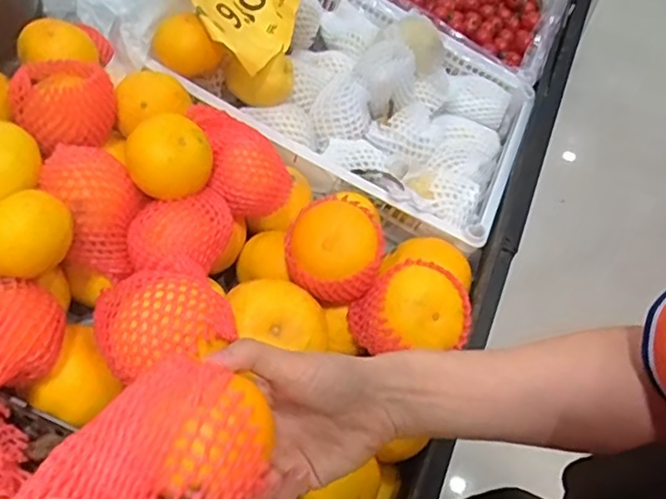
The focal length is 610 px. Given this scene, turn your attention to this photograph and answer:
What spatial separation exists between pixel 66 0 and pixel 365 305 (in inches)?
20.09

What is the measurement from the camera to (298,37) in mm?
741

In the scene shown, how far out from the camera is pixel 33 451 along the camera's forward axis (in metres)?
0.45

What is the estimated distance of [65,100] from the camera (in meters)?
0.48

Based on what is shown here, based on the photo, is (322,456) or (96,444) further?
(322,456)

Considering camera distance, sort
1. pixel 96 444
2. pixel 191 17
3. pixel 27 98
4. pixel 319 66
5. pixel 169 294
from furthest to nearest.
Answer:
pixel 319 66
pixel 191 17
pixel 27 98
pixel 169 294
pixel 96 444

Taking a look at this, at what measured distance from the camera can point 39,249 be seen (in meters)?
0.42

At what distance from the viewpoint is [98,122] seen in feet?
1.66

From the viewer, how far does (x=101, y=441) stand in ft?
0.92

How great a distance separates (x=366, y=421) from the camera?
0.34 meters

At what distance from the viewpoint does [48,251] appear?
1.382ft

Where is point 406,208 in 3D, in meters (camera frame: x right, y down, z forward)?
(0.074, -0.041, 0.605)

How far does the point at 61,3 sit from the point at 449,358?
0.62 m

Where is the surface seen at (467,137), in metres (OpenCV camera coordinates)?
(0.156, -0.130, 0.703)

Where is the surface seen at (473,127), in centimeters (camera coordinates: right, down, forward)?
(16.6, -14.4, 71.6)

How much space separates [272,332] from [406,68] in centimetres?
33.2

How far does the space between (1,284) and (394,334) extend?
287 mm

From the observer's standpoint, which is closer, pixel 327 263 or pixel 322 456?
pixel 322 456

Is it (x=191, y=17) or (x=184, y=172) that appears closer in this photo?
(x=184, y=172)

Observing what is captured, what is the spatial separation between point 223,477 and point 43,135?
1.129ft

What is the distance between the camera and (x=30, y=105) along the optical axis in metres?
0.48

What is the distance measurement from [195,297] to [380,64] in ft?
1.15

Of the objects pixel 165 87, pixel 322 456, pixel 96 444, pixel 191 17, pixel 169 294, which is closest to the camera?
pixel 96 444
